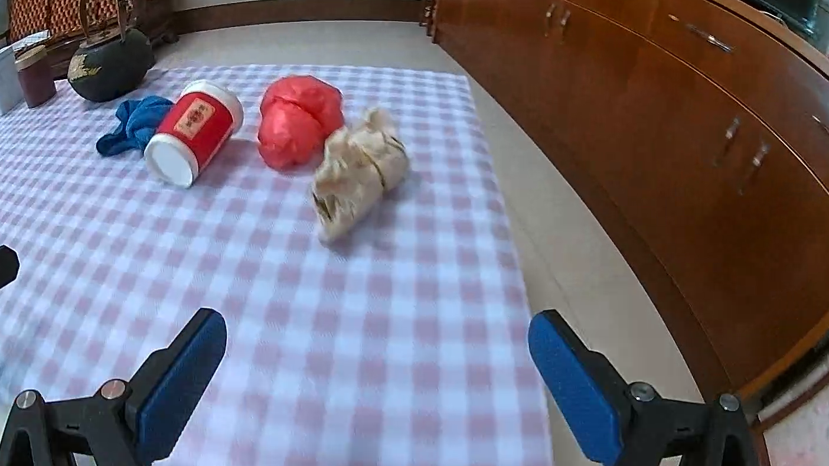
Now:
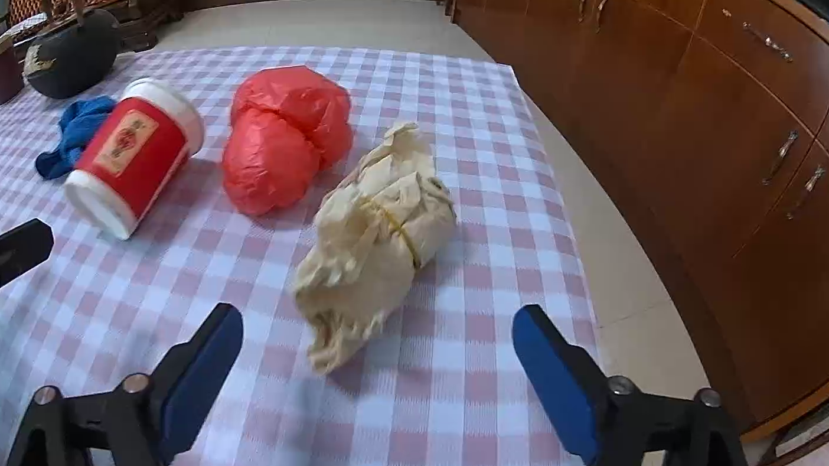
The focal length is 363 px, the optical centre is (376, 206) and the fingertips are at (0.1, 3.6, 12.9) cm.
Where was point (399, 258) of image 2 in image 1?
[373, 177]
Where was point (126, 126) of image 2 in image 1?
[194, 108]
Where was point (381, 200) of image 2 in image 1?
[361, 146]
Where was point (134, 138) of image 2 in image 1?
[200, 116]
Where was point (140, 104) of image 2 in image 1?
[202, 96]
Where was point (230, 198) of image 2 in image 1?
[263, 158]
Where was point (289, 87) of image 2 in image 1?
[302, 87]
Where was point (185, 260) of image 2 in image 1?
[234, 193]
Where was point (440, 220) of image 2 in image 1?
[397, 158]
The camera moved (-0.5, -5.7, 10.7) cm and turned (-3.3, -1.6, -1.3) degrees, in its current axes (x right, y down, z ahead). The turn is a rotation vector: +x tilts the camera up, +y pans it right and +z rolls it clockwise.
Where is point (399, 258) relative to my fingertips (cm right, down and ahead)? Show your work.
In image 1: (373, 177)
Lens distortion: small
Corrected for the turn = (373, 177) rotated by (3.3, 1.6, 1.3) degrees = (384, 156)
Disparity in y = 156 - 258 = -102 px
Pixels from centre = 156 - 206 = -50 px
Depth = (focal length · move down - pixels from centre · move ahead) / disparity = (363 · (-5.7) - (-50) · 10.7) / (-102) = (-2069.1 - (-535)) / (-102) = -1534.1 / (-102) = 15.0 cm
Right of the camera = (x - centre x) · depth / focal length = (399 - 376) · 15.0 / 363 = 1.0 cm
Down from the camera = (y - centre y) · depth / focal length = (258 - 206) · 15.0 / 363 = 2.1 cm
Offset = (right, down, depth) - fingertips = (1.0, 2.1, 15.0) - (0.1, 3.6, 12.9) = (0.9, -1.5, 2.1) cm
Between the fingers? no
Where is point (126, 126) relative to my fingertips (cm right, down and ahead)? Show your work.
In image 1: (194, 108)
Lens distortion: too large to triangulate
Depth by eye ≈ 16.3 cm
Right of the camera ≈ -14.0 cm
Down from the camera ≈ -4.4 cm
Offset = (right, down, depth) - fingertips = (-14.0, -4.4, 16.3) - (0.1, 3.6, 12.9) = (-14.1, -8.0, 3.4) cm
Between the fingers? no
